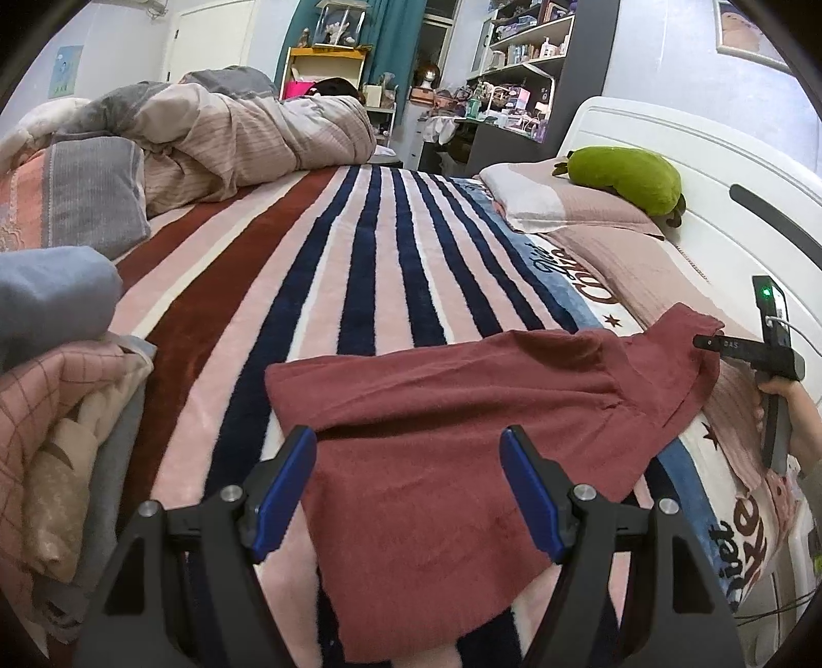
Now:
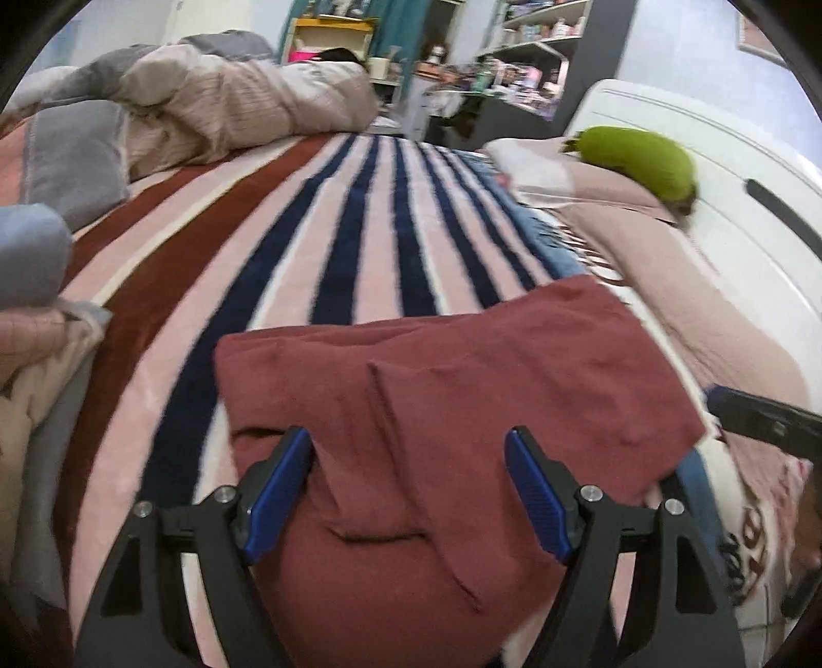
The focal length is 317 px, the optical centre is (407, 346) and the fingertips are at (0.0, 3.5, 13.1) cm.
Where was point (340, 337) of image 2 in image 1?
[372, 363]
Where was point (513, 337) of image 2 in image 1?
[510, 360]
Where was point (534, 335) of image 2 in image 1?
[528, 358]
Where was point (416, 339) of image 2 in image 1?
[430, 363]
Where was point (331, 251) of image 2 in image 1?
[348, 288]
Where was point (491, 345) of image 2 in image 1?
[493, 368]
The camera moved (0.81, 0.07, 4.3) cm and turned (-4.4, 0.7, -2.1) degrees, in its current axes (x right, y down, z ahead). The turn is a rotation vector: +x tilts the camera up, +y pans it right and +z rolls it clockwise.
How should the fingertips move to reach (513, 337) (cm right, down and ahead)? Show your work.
In image 1: (510, 360)
Lens distortion: small
Corrected for the turn = (510, 360) rotated by (4.4, -0.7, 2.1) degrees = (506, 339)
Disparity in x = 506 − 513 = -7 px, too small to triangulate
Depth ≈ 18.0 cm
Right of the camera ≈ 6.3 cm
Down from the camera ≈ -0.5 cm
From the fingertips = (right, down, depth) − fingertips = (6.3, -0.5, 18.0) − (0.0, 3.5, 13.1) = (6.3, -4.0, 4.9) cm
Between the fingers? no
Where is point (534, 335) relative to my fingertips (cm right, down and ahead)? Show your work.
In image 1: (528, 358)
Lens distortion: too large to triangulate
Depth ≈ 18.1 cm
Right of the camera ≈ 7.7 cm
Down from the camera ≈ -0.7 cm
From the fingertips = (right, down, depth) − fingertips = (7.7, -0.7, 18.1) − (0.0, 3.5, 13.1) = (7.7, -4.2, 5.0) cm
Between the fingers? no
